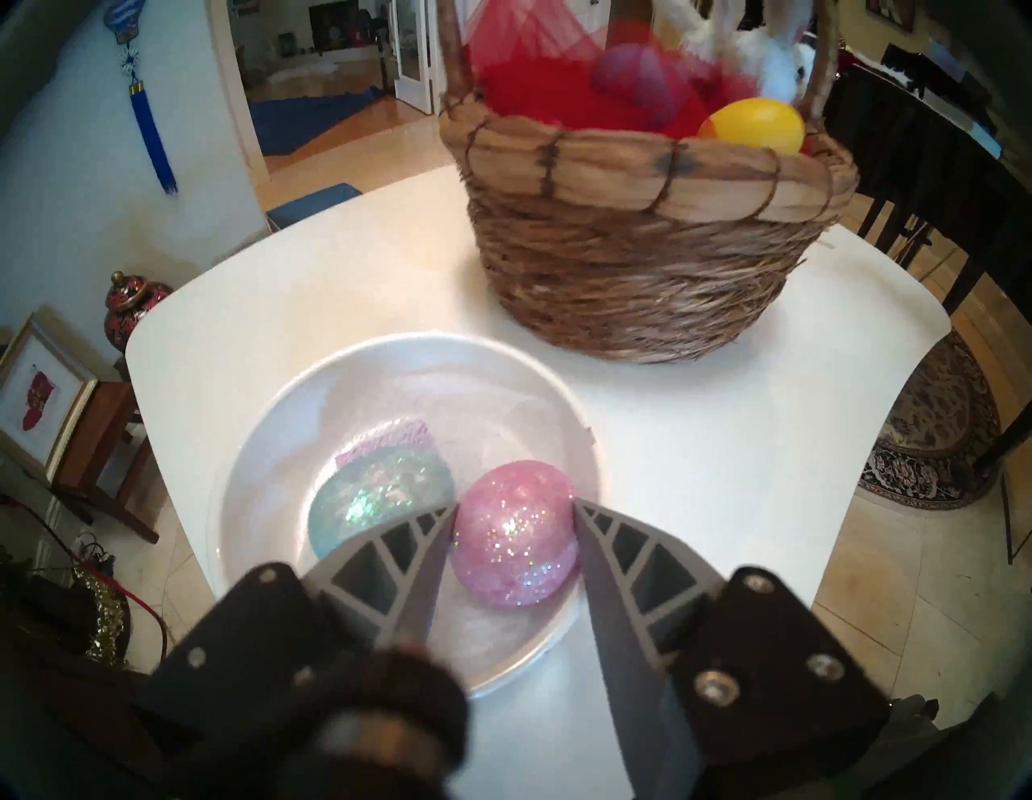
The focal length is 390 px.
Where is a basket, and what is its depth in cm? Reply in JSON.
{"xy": [629, 245], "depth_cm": 16.2}
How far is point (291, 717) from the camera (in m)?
0.046
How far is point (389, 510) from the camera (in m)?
0.121
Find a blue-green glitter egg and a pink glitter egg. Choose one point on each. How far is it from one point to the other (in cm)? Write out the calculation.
Blue-green glitter egg: pixel (388, 484), depth ≈ 12.6 cm
Pink glitter egg: pixel (514, 551), depth ≈ 10.6 cm
Difference in the image plane ≈ 4.3 cm
Depth difference = 12.6 − 10.6 = 2.0 cm
Distance = √(difference in the image plane² + depth difference²) = √(4.3² + 2.0²) = 4.7 cm
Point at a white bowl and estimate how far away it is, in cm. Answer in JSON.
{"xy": [492, 407], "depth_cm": 17.7}
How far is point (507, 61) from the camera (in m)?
0.169
